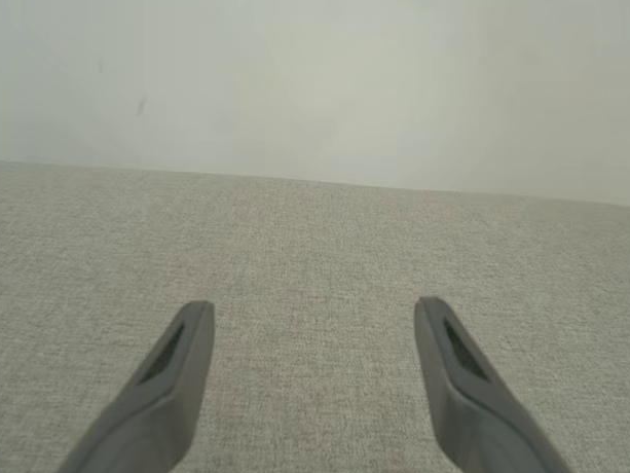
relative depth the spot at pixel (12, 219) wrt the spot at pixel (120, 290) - 1.9 inches
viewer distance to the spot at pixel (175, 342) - 3.7 inches
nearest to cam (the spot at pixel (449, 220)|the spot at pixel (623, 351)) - The spot at pixel (623, 351)
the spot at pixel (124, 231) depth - 9.9 inches
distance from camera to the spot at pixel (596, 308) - 9.1 inches
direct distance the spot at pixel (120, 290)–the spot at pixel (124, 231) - 2.1 inches
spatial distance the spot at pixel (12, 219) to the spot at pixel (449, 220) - 9.4 inches
